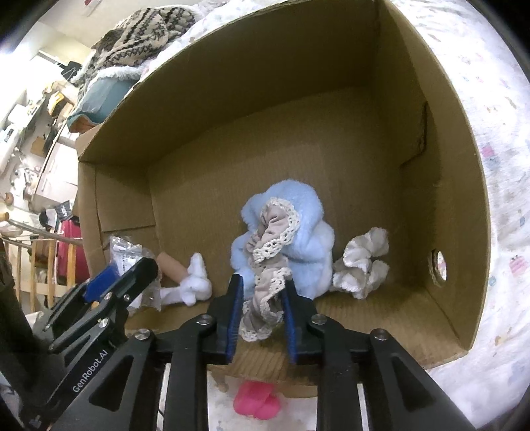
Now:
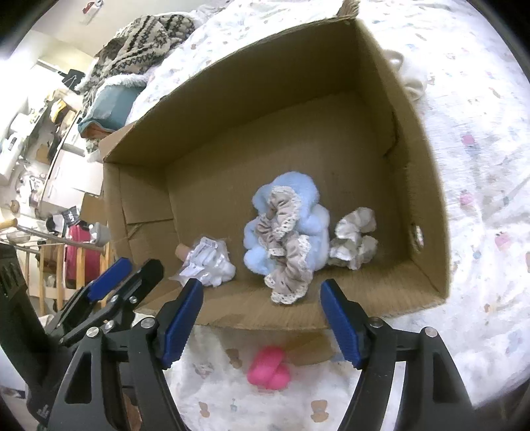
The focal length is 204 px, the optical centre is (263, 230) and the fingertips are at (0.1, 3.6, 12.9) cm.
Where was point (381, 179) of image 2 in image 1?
[395, 193]
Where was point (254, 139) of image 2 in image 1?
[246, 138]
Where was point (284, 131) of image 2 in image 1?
[281, 129]
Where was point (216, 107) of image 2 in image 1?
[201, 99]
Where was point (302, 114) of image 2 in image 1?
[304, 110]
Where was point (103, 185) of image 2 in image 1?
[79, 187]
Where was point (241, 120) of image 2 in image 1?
[231, 115]
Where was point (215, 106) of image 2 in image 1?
[200, 97]
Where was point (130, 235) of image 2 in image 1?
[105, 245]
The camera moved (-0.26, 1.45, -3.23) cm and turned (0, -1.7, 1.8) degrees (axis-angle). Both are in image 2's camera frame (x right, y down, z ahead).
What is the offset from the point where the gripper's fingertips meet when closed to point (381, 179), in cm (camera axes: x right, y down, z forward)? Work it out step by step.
Match in image 1: (395, 193)
Lens distortion: too large to triangulate
Depth ≈ 16.2 cm
Right of the camera ≈ 10.9 cm
Down from the camera ≈ -4.7 cm
From the fingertips = (right, down, depth) − fingertips = (10.9, -4.7, 16.2) − (0.1, 3.6, 12.9) = (10.8, -8.3, 3.3) cm
Between the fingers? no
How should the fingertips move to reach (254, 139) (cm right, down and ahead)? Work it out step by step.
Match in image 1: (246, 138)
Lens distortion: small
With the camera's turn undone = (246, 138) rotated by (0, 1.7, -1.8) degrees = (249, 139)
Shift in x = 249 − 254 = -5 px, too small to triangulate
Depth ≈ 20.8 cm
Right of the camera ≈ -0.9 cm
Down from the camera ≈ -9.9 cm
From the fingertips = (right, down, depth) − fingertips = (-0.9, -9.9, 20.8) − (0.1, 3.6, 12.9) = (-1.0, -13.5, 7.9) cm
Between the fingers? no
